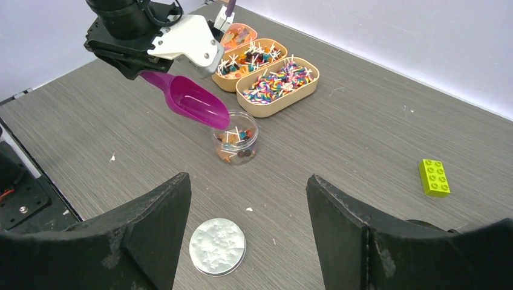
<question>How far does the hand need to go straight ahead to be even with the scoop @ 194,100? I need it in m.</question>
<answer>0.257</answer>
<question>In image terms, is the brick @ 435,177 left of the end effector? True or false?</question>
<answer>false</answer>
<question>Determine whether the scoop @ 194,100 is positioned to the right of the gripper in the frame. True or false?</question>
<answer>false</answer>
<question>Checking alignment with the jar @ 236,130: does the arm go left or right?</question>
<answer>left</answer>
